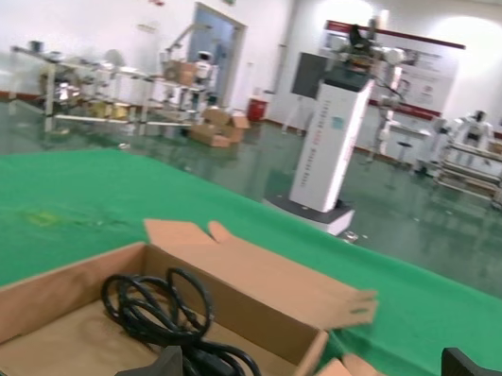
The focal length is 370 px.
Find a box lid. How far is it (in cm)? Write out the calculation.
Location: (320, 301)
Edges: (145, 222), (371, 320)
Apparent size = √((371 - 145)² + (320 - 222)²) = 246 px
Actual size ≈ 31.1 cm
Depth = focal length × actual size / apparent size = 370 × 31.1 / 246 = 46.8 cm
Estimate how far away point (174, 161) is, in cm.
382.7
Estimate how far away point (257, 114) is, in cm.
675.2
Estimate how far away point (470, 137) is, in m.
5.92
